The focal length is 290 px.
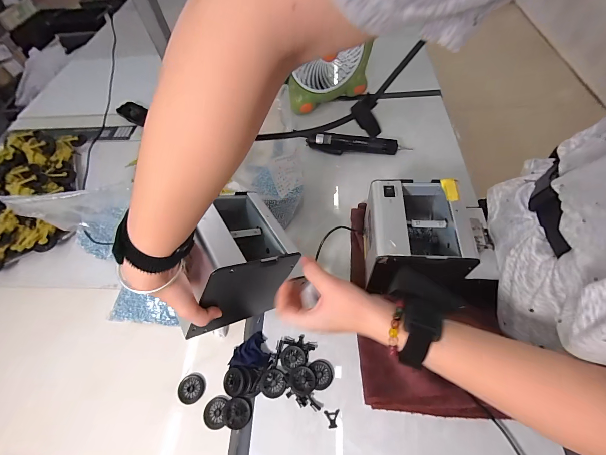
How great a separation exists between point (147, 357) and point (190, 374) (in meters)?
0.100

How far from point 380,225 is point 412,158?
0.301 m

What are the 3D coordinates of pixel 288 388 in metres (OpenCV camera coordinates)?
(-0.021, 0.233, 0.414)

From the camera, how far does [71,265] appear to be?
0.545 metres

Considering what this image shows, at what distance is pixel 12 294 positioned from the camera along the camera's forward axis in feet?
1.734

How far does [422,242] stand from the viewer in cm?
43.5

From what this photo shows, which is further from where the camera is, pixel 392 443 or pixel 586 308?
pixel 392 443

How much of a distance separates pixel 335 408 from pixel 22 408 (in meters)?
0.470

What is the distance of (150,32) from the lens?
1.700ft

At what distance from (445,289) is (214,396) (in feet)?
1.198

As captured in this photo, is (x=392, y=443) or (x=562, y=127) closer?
(x=392, y=443)

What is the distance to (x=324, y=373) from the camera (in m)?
0.422

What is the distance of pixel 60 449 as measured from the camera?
39.9cm

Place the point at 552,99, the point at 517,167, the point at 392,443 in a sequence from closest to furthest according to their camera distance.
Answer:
1. the point at 392,443
2. the point at 552,99
3. the point at 517,167

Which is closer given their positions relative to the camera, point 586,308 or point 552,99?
point 586,308

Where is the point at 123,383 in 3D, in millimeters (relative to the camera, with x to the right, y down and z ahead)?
(-284, 247, 453)

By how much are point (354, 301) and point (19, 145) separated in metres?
0.814

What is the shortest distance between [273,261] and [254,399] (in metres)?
0.219

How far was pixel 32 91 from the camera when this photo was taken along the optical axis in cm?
105.4

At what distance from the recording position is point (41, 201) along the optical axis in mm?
376

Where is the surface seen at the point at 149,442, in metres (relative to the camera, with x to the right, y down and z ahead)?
(-0.217, 0.303, 0.403)

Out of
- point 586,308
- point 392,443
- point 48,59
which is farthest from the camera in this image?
point 48,59

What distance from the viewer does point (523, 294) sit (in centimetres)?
33.6
